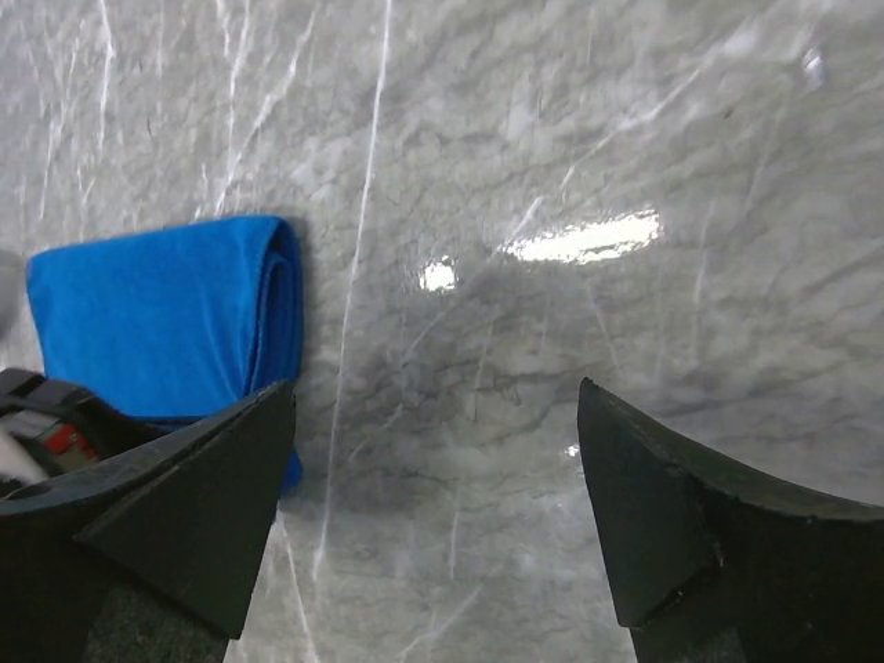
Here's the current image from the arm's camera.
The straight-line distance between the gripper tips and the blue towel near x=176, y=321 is 22.9 cm.
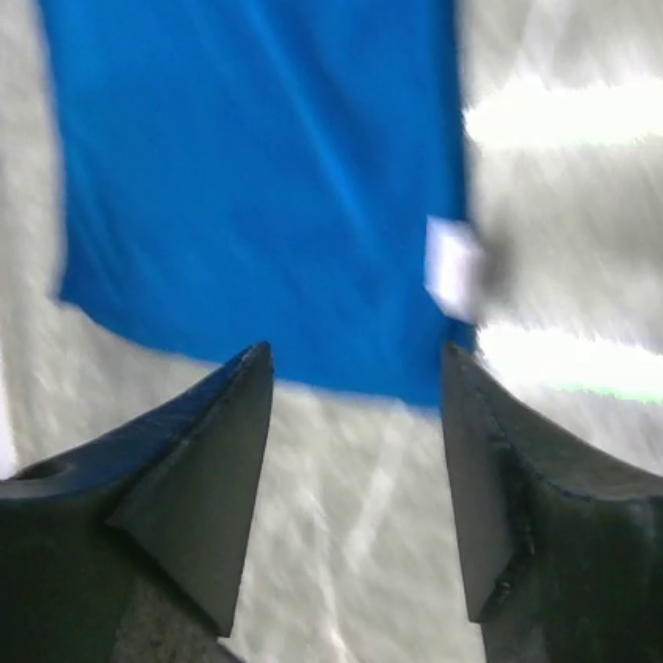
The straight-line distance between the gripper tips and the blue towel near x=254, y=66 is 17.1 cm.
